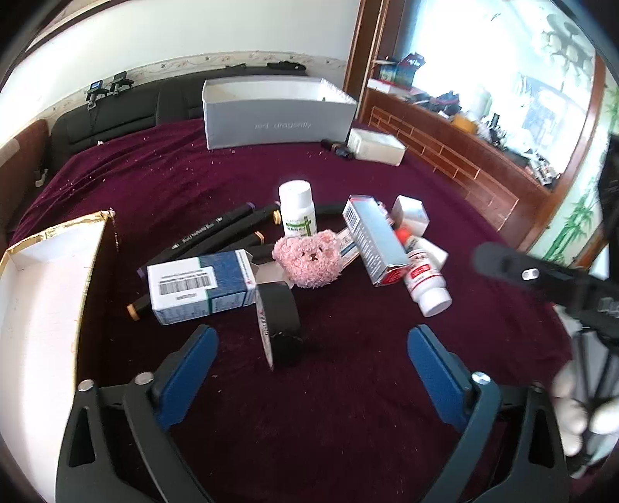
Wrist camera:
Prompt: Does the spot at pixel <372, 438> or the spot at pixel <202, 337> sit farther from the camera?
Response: The spot at pixel <372, 438>.

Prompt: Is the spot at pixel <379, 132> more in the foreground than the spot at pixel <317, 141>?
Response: No.

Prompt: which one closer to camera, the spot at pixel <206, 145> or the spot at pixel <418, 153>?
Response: The spot at pixel <206, 145>.

